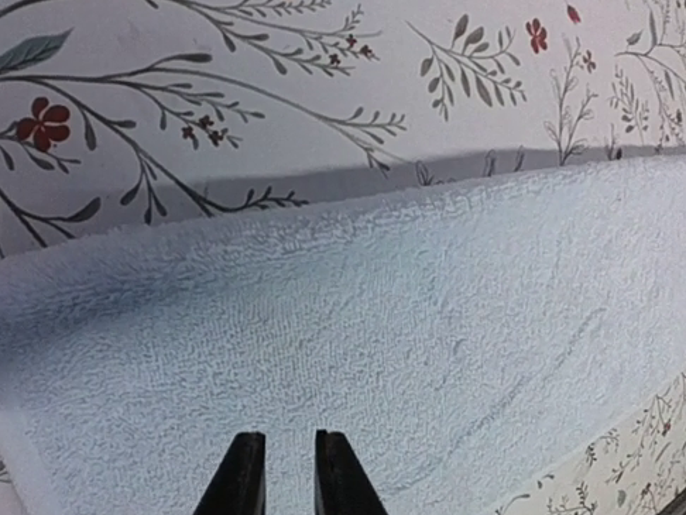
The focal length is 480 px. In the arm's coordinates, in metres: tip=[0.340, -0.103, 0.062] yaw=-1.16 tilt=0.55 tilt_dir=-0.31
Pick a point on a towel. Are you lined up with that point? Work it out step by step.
Towel: pixel (470, 326)
Where the gripper would land: (225, 368)
Error right in the image ≈ 0.099 m
Error up in the image ≈ 0.000 m
Image right, in the arm's axes = (cos(yaw), sin(yaw)) = (cos(-1.16), sin(-1.16)) = (0.399, -0.917)
Image up, in the arm's axes = (-sin(yaw), cos(yaw)) = (0.917, 0.399)
Move = error right × image right + error up × image up = 0.099 × (0.399, -0.917) + 0.000 × (0.917, 0.399) = (0.040, -0.091) m
Target = tip + move = (0.340, -0.103) + (0.040, -0.091) = (0.380, -0.194) m
Distance to move = √(0.040² + (-0.091)²) = 0.099 m
Lined up (within 0.02 m)? 0.099 ≥ 0.02, so no
